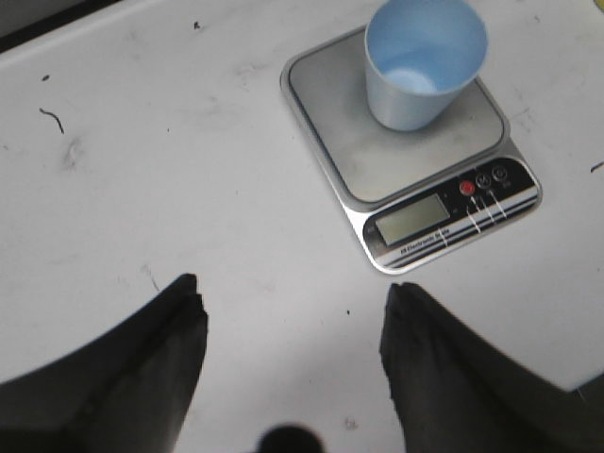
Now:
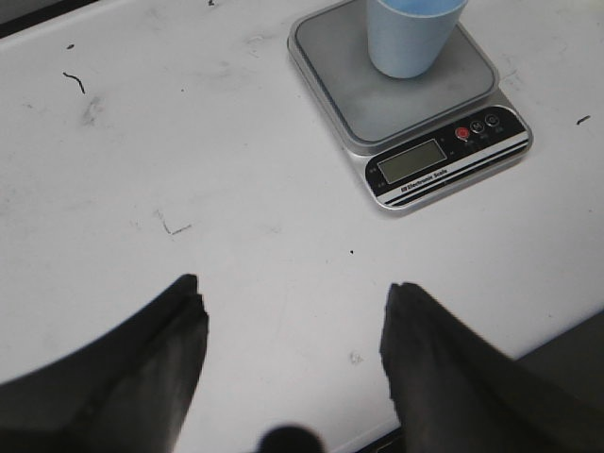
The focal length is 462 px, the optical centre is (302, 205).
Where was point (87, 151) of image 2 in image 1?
[69, 200]
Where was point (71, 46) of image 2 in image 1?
[46, 77]
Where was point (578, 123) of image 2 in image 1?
[592, 170]
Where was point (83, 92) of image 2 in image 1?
[62, 131]
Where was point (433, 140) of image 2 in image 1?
[436, 195]
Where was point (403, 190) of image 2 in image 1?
[402, 252]
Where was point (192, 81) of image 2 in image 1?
[179, 119]
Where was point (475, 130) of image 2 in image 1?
[480, 185]
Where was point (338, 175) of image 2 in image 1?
[334, 229]
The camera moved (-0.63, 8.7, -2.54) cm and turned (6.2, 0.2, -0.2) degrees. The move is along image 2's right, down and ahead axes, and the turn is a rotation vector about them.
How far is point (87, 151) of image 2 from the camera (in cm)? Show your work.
Match in image 1: (69, 200)
Lens distortion: small
With the camera's turn undone = (69, 200) rotated by (-6.2, -0.2, 0.2) degrees = (66, 249)
Disparity in y = 249 - 151 = 98 px
Pixels from centre = 249 - 205 = 44 px
Depth = (focal length * move down - pixels from centre * move ahead) / disparity = (462 * 8.7 - 44 * (-2.54)) / 98 = (4019.4 - (-111.76)) / 98 = 4131.16 / 98 = 42.2 cm
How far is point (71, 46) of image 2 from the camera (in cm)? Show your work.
Match in image 1: (46, 77)
Lens distortion: small
With the camera's turn undone = (46, 77) rotated by (-6.2, -0.2, 0.2) degrees = (50, 128)
Disparity in y = 128 - 46 = 82 px
Pixels from centre = 128 - 205 = -77 px
Depth = (focal length * move down - pixels from centre * move ahead) / disparity = (462 * 8.7 - (-77) * (-2.54)) / 82 = (4019.4 - 195.58) / 82 = 3823.82 / 82 = 46.6 cm
